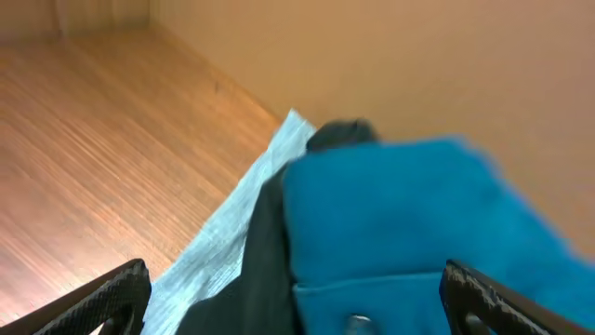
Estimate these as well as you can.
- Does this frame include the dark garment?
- Yes
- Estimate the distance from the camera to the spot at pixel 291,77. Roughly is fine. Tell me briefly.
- Looks like 0.32 m.
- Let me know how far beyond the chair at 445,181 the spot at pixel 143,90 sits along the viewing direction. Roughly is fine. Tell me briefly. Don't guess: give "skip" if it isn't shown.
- skip
